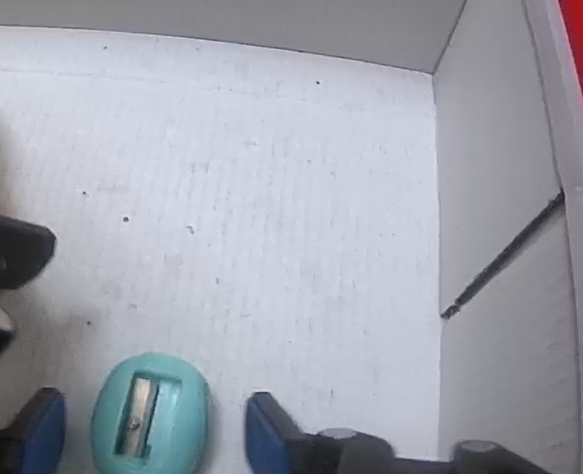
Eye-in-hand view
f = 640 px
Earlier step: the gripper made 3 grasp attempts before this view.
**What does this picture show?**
A teal pencil sharpener lies on the floor of a white box, near the dark and blue parts of a gripper.

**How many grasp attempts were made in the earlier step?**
3 attempts

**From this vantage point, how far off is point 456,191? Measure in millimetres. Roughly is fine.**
208

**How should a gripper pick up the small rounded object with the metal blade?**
Gently grip its rounded sides, avoiding the blade.

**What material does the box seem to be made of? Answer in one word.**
Cardboard

